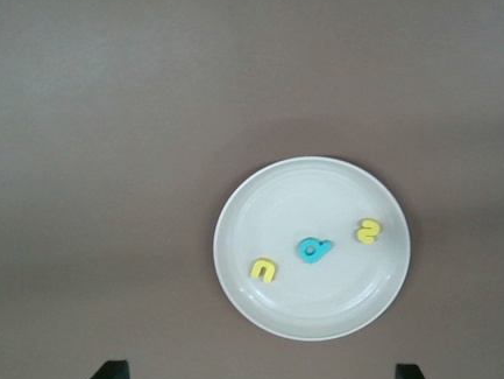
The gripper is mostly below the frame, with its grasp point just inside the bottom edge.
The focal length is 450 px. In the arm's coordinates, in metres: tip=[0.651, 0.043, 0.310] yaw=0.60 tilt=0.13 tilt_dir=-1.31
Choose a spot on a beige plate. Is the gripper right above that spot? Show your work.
Beige plate: pixel (270, 196)
Going straight down, the gripper lands at: (295, 195)
Gap right in the image ~ -0.026 m
Gap up in the image ~ -0.001 m
Image right, in the arm's axes = (cos(yaw), sin(yaw)) = (cos(0.60), sin(0.60)) = (0.825, 0.565)
Image up, in the arm's axes = (-sin(yaw), cos(yaw)) = (-0.565, 0.825)
Move = gap right * image right + gap up * image up = -0.026 * (0.825, 0.565) + (-0.001) * (-0.565, 0.825) = (-0.021, -0.016) m
Target = tip + move = (0.651, 0.043) + (-0.021, -0.016) = (0.630, 0.027) m
Length of the move = sqrt((-0.021)**2 + (-0.016)**2) = 0.026 m
Lined up (within 0.02 m)? 0.026 >= 0.02, so no
